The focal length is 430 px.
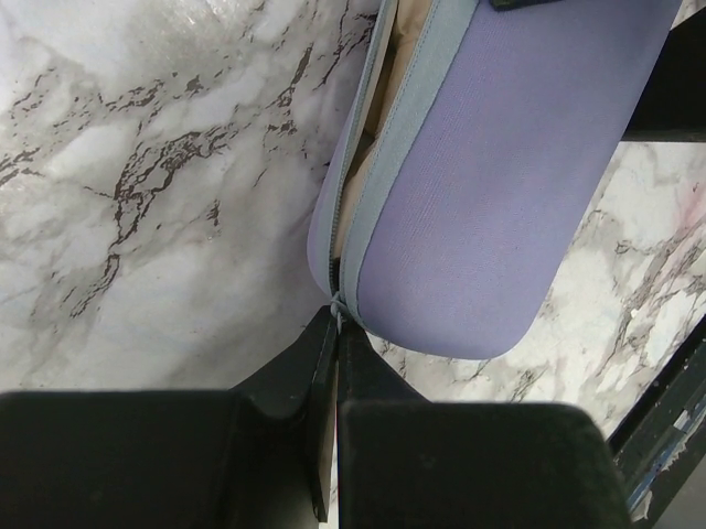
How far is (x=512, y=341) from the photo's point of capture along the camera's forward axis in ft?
0.42

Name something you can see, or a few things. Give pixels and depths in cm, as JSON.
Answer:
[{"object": "compact beige umbrella", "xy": [408, 22], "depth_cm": 10.7}]

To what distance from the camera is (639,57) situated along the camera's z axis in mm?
115

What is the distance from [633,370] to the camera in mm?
281

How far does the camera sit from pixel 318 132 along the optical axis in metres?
0.14

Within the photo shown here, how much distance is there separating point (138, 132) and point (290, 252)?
5.7 centimetres

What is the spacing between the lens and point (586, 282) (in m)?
0.23

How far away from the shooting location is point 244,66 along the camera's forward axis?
0.12 m

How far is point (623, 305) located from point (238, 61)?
247 mm

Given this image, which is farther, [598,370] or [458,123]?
[598,370]

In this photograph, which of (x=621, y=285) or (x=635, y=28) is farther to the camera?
(x=621, y=285)

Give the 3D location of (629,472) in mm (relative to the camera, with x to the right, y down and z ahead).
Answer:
(207, 153, 323)

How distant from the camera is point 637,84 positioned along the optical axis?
0.12 metres

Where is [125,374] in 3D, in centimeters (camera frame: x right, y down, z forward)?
(-7.1, 3.2, 13.1)

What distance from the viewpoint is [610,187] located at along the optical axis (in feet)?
0.71

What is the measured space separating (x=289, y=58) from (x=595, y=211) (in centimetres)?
16.9

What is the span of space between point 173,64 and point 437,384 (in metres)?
0.16

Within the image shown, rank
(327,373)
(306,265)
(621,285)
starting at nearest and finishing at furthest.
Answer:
(327,373) → (306,265) → (621,285)
